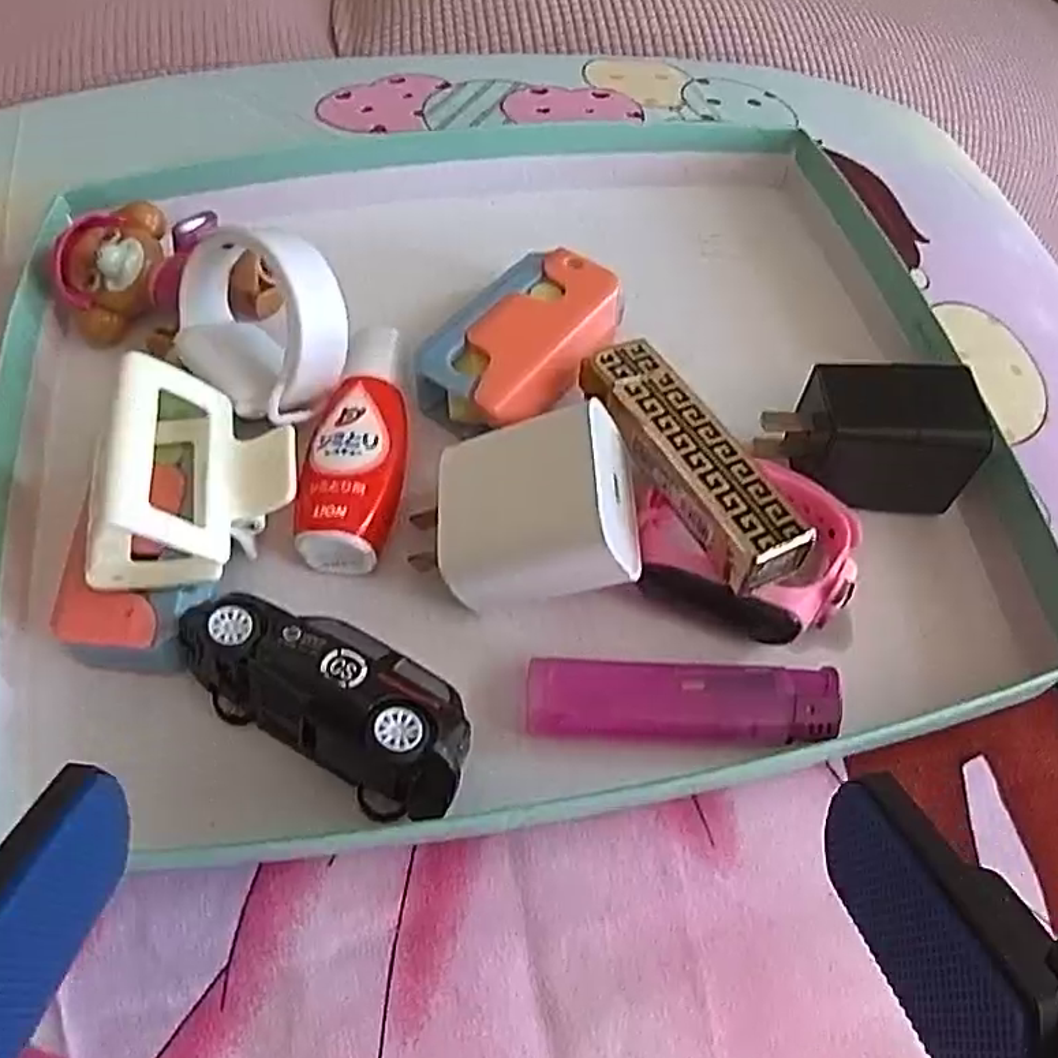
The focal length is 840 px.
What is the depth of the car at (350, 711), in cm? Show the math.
True size ~ 7.0 cm
Edges: (194, 605), (460, 786)
Size in pixels = sqrt((460 - 194)**2 + (786 - 605)**2) = 322 px
Depth = focal length * true size / size in pixels = 840 * 7.0 / 322 = 18.3 cm
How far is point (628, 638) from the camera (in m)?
0.21
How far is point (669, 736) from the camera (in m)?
0.20
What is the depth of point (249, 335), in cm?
24.2
